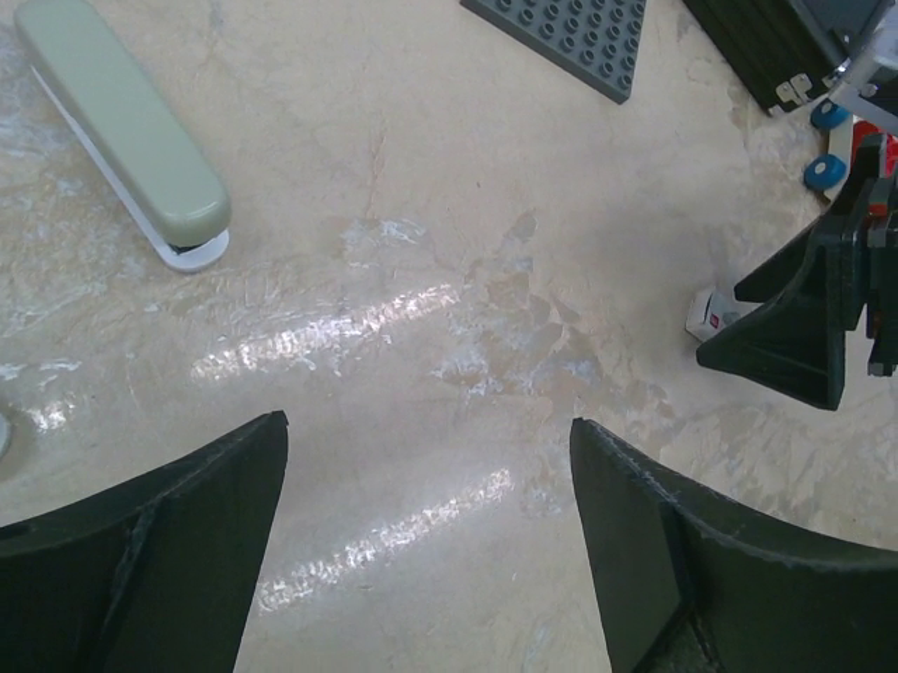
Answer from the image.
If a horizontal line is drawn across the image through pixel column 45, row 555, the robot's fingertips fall above it.
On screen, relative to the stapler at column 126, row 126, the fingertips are lower.
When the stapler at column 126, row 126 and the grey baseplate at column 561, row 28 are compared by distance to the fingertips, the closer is the stapler.
